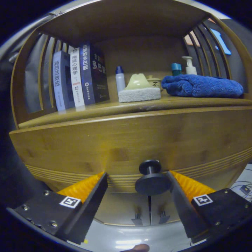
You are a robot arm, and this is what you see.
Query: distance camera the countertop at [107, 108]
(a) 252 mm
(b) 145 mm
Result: (b)
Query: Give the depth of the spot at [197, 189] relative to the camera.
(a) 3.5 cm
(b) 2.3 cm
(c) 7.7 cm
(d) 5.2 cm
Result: (c)
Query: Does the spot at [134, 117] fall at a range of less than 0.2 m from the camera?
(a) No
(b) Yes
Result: (b)
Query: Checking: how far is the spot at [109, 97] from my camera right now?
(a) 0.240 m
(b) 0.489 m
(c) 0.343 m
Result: (b)
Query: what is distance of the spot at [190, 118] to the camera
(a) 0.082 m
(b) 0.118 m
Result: (b)
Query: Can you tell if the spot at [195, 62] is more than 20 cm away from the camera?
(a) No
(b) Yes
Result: (b)
